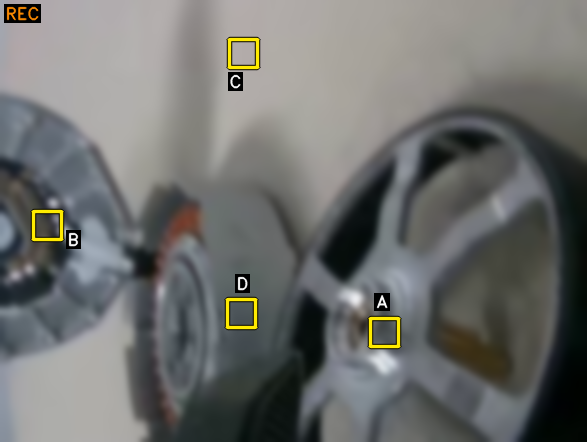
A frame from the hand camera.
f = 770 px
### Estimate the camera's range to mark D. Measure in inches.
8 inches.

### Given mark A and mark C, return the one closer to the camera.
Mark A.

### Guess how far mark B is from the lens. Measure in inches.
11 inches.

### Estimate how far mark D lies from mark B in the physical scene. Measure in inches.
4 inches.

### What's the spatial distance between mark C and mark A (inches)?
6 inches.

